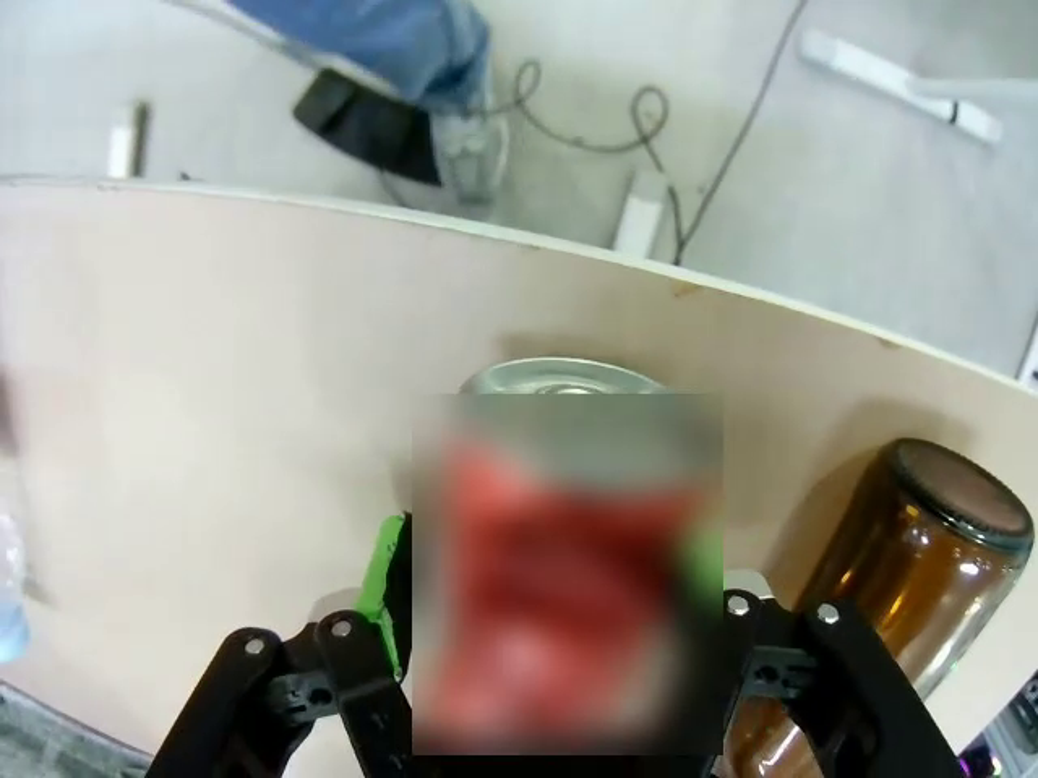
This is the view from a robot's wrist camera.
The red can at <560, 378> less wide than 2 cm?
nope
